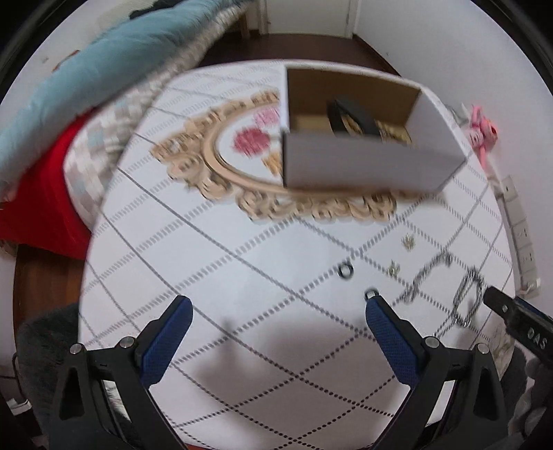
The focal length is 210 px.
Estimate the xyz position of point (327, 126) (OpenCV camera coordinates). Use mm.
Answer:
(57, -128, 221)

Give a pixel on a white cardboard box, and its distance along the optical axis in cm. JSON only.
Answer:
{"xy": [363, 166], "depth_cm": 15.9}

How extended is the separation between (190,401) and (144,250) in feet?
0.477

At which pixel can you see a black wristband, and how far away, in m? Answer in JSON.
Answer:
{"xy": [349, 113], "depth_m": 0.164}

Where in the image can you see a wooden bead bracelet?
[390, 129]

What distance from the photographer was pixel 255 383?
135 millimetres

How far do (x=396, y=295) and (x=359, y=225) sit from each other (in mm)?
70

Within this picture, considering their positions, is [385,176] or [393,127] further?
[393,127]

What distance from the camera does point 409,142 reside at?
21.5 centimetres

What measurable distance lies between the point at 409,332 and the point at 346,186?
0.148 m

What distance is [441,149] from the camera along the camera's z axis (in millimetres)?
162

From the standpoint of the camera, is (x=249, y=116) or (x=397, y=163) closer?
(x=397, y=163)

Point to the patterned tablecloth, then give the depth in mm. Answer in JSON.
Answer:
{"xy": [214, 262], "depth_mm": 170}

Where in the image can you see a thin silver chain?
(427, 273)

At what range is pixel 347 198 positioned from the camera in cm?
18.9

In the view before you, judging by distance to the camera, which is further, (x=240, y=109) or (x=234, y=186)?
(x=240, y=109)

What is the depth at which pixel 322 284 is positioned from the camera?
0.163 meters

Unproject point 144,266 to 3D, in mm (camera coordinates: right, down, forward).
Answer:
(-125, 29, 169)

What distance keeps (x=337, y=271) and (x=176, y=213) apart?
0.156 metres

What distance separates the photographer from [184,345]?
0.146 m

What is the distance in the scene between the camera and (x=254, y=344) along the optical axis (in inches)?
5.79

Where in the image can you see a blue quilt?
(86, 69)

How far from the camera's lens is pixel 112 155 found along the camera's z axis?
242mm
